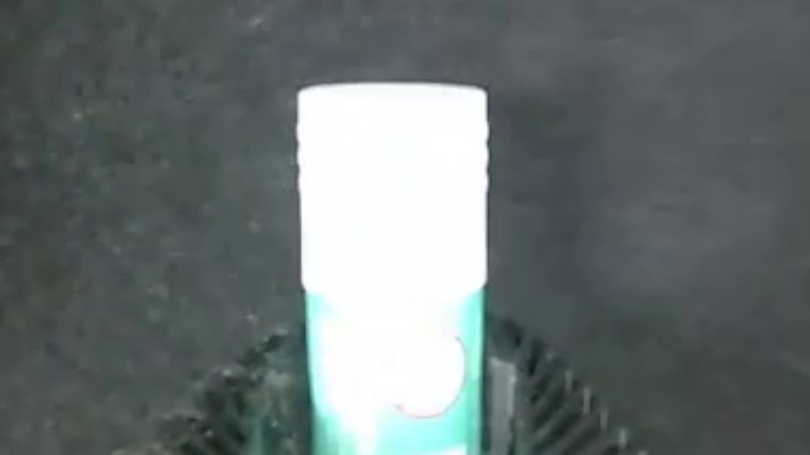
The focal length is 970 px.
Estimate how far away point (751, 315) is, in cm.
16.3
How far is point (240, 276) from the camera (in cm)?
15.4
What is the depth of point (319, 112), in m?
0.123
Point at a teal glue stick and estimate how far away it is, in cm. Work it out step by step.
Pixel: (394, 152)
Opposite edges: (315, 414), (479, 414)
Apparent size = 479 - 315 = 164 px
True size ~ 2.1 cm
Distance = focal length * true size / apparent size = 970 * 2.1 / 164 = 12.4 cm
